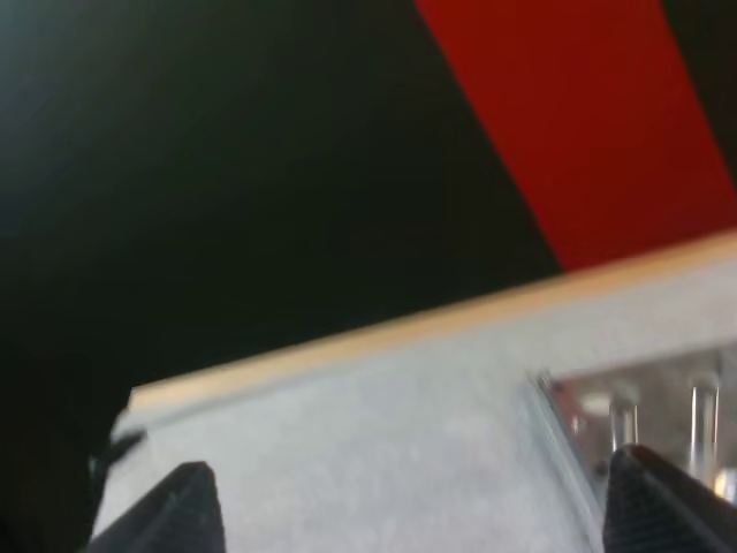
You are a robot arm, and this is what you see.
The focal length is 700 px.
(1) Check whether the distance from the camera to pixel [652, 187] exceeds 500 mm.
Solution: yes
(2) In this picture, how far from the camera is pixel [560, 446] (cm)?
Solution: ~52.4 cm
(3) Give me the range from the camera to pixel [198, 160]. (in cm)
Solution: ~99.8 cm
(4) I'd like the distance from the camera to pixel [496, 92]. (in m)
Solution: ~1.010 m
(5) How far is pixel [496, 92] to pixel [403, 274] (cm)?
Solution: ~31.4 cm
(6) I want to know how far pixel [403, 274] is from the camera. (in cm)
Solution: ~113.2 cm
